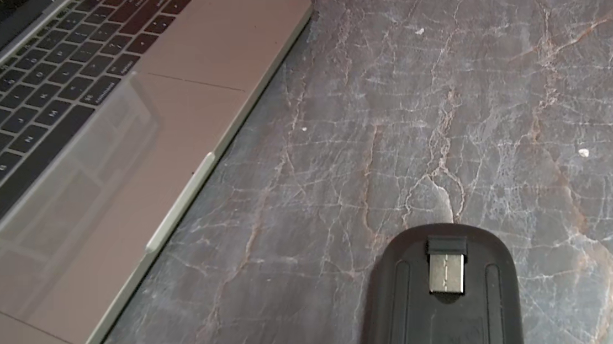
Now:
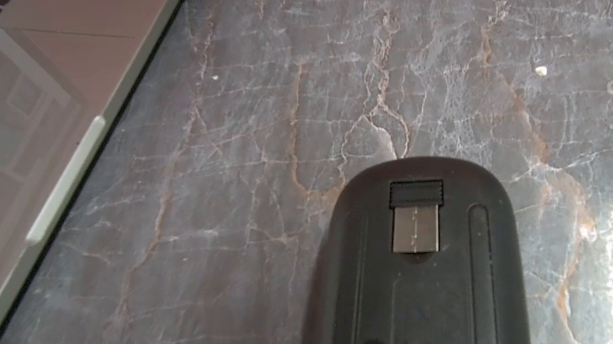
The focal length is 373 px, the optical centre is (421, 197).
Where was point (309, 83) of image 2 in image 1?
[382, 142]
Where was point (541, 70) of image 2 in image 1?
[583, 152]
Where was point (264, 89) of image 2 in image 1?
[344, 143]
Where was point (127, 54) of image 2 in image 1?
[237, 104]
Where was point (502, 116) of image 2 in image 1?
[546, 188]
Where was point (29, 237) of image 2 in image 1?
[148, 246]
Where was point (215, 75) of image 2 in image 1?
[304, 127]
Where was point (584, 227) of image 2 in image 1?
out of view
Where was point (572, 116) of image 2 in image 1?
[610, 195]
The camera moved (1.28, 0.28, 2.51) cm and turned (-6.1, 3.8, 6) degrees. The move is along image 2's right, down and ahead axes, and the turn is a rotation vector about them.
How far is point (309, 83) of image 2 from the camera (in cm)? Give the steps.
Match in image 1: (382, 142)
Lens distortion: small, but non-square pixels can throw off triangulation
Estimated depth ~ 16.7 cm
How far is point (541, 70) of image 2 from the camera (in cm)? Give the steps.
Match in image 1: (583, 152)
Lens distortion: small, but non-square pixels can throw off triangulation
Estimated depth ~ 15.7 cm
